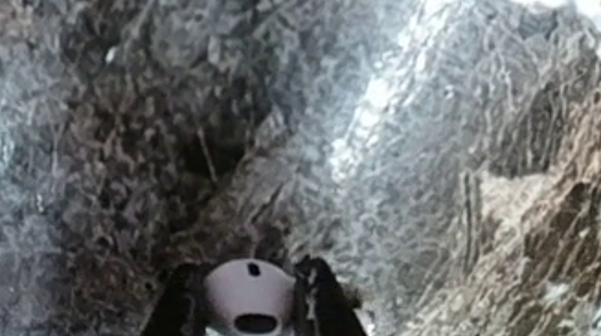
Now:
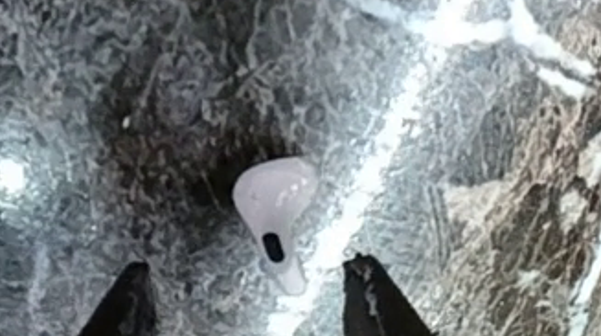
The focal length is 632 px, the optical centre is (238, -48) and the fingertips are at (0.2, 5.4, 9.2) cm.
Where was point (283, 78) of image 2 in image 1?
[314, 19]
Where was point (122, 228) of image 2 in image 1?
[89, 193]
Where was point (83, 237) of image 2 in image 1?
[39, 200]
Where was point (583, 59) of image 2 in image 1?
out of view
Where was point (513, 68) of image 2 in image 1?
[572, 42]
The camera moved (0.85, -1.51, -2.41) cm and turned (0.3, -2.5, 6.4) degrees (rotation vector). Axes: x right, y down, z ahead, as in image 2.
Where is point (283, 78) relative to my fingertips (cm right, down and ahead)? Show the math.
Same point in image 1: (314, 19)
Lens distortion: small
With the camera's turn undone = (314, 19) rotated by (-0.3, 2.5, -6.4) degrees = (349, 12)
Disparity in x = 349 - 283 = 66 px
Pixels from centre = 349 - 238 = 111 px
Depth = (focal length × move right - pixels from centre × move ahead) / disparity = (632 × 0.85 - 111 × (-2.41)) / 66 = (537.2 - (-267.51)) / 66 = 804.71 / 66 = 12.2 cm
Right of the camera = (x - centre x) × depth / focal length = (283 - 238) × 12.2 / 632 = 0.9 cm
Down from the camera = (y - centre y) × depth / focal length = (78 - (-48)) × 12.2 / 632 = 2.4 cm
Offset = (right, down, depth) - fingertips = (0.9, 2.4, 12.2) - (0.2, 5.4, 9.2) = (0.7, -3.0, 3.0) cm
Between the fingers? no
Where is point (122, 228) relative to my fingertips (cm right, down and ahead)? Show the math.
Same point in image 1: (89, 193)
Lens distortion: too large to triangulate
Depth ≈ 12.0 cm
Right of the camera ≈ -2.4 cm
Down from the camera ≈ 5.7 cm
Offset = (right, down, depth) - fingertips = (-2.4, 5.7, 12.0) - (0.2, 5.4, 9.2) = (-2.6, 0.3, 2.8) cm
Between the fingers? no
